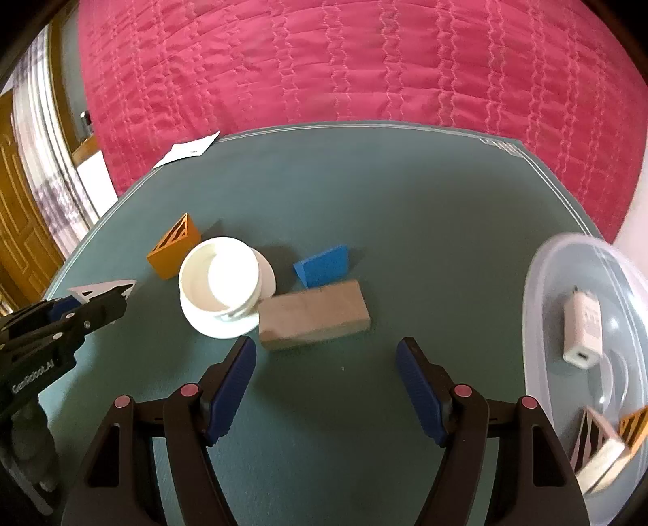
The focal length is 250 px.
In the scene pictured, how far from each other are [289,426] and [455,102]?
0.52 meters

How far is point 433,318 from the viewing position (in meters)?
0.14

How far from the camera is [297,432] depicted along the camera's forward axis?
105mm

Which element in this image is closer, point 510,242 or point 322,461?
point 322,461

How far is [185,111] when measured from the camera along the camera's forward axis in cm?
43.0

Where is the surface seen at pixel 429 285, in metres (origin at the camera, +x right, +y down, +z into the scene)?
(0.068, 0.008, 0.153)

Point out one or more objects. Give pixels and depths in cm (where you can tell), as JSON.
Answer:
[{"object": "cup", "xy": [220, 283], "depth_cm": 13.4}, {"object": "white charger", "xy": [583, 327]}, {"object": "clear plastic bowl", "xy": [538, 307]}, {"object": "brown block", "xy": [315, 314], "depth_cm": 13.3}]

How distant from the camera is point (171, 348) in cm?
14.1

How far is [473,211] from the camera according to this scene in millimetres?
199

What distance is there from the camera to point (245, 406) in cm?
11.6

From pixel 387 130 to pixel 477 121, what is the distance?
195 mm

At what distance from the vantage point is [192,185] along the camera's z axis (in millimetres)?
302

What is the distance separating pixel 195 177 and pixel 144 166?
0.45 metres

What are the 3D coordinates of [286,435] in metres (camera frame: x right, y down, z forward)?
(-0.019, 0.080, 0.104)

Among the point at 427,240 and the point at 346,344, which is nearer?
the point at 346,344

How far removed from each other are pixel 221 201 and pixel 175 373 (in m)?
0.19

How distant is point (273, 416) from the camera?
0.11m

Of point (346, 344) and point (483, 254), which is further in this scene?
point (483, 254)
